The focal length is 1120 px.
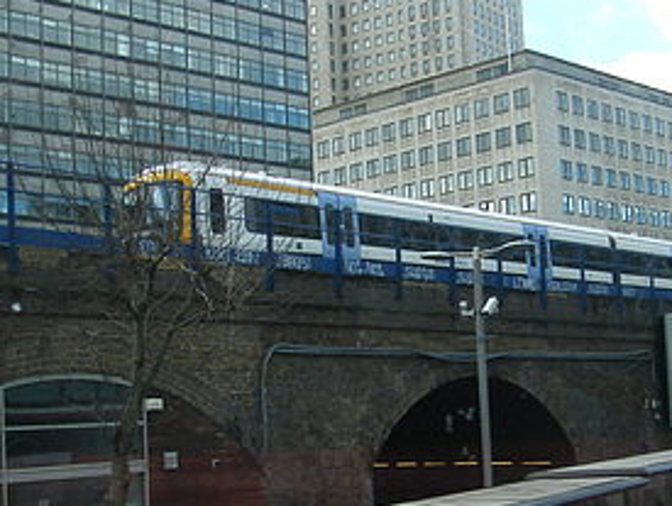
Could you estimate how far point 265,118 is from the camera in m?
80.4

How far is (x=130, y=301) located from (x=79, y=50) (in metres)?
55.4

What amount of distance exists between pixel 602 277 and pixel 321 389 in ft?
44.0

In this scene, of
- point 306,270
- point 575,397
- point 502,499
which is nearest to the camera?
point 502,499

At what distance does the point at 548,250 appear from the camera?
29428 millimetres

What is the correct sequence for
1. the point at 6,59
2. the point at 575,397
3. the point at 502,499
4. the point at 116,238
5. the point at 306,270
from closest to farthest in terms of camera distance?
the point at 502,499 < the point at 116,238 < the point at 306,270 < the point at 575,397 < the point at 6,59

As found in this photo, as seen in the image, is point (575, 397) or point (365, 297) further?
point (575, 397)

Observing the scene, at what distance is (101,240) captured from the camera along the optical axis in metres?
17.0

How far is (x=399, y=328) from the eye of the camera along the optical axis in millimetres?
21787

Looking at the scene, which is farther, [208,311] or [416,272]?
[416,272]

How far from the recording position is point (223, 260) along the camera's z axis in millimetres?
17706

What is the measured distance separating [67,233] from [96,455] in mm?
3491

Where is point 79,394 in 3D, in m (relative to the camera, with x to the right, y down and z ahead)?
(-3.81, 2.14, 17.31)

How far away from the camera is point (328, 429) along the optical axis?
20110 mm

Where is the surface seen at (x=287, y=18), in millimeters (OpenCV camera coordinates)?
(-3318, -16585, 81723)

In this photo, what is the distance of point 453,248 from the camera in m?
26.8

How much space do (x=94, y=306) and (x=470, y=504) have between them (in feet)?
24.5

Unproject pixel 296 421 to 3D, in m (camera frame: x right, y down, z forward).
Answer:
(-0.67, 2.94, 19.64)

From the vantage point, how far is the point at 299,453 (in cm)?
1954

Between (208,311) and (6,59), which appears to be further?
(6,59)

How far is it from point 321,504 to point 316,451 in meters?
0.94

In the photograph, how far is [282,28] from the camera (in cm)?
8134

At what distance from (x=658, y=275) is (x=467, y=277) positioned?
32.9ft
